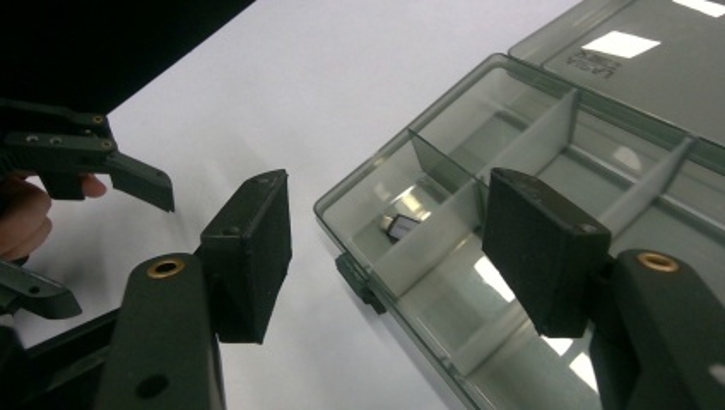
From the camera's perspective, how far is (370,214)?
21.4 centimetres

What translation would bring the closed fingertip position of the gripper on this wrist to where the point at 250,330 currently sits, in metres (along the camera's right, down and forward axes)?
(-0.032, 0.018, -0.034)

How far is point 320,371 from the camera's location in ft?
0.612

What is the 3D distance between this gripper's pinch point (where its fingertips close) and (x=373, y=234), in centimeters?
10.3

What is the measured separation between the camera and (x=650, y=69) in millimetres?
206

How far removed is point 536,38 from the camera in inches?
9.04

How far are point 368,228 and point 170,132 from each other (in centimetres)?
24.8

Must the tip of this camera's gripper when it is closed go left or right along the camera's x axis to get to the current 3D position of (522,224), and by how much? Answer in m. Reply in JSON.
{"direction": "right", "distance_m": 0.029}

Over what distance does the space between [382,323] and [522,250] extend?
0.116 meters

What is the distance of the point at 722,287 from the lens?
14.7cm

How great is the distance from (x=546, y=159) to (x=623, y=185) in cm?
3.7

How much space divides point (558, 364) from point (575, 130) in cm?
12.2

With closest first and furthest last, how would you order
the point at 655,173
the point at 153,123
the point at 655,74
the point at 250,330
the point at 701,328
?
the point at 701,328 → the point at 250,330 → the point at 655,173 → the point at 655,74 → the point at 153,123

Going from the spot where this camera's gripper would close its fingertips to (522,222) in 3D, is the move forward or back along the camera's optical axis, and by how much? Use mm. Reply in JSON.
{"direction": "back", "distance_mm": 26}

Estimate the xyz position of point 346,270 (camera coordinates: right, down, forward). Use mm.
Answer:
(-7, 30, 173)

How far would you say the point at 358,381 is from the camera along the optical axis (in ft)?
0.583

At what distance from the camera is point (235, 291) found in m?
0.075

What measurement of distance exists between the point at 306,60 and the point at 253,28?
0.391 ft

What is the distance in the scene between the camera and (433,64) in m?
0.272

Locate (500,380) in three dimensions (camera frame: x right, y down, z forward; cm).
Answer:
(5.9, 7.4, 15.7)

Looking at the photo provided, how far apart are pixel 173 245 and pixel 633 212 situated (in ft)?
0.925

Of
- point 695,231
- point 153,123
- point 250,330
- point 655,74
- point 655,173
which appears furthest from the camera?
point 153,123

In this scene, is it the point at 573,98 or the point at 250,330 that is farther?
the point at 573,98

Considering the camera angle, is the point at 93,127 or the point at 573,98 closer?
the point at 573,98

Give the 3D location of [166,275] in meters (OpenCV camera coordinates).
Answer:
(-0.036, 0.013, 0.069)

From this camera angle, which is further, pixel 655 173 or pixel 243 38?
pixel 243 38

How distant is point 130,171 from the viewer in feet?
0.670
